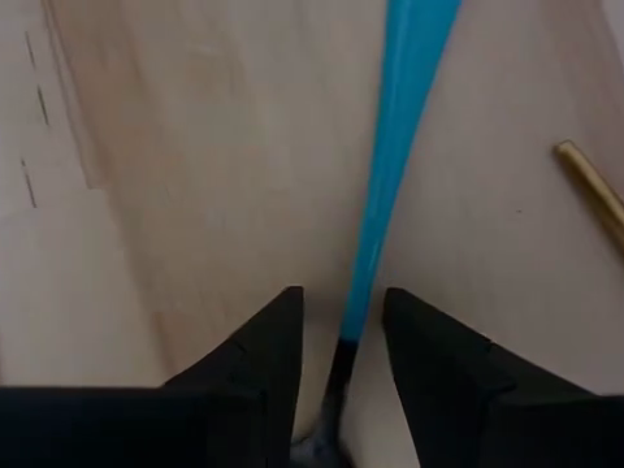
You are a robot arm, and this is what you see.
the blue handle near x=407, y=34 left/right of gripper: Right.
gripper advance to level with the blue handle near x=407, y=34: 1.7 centimetres.
wrist-cam vertical offset from the gripper axis to the blue handle near x=407, y=34: Up: 6.7 centimetres.
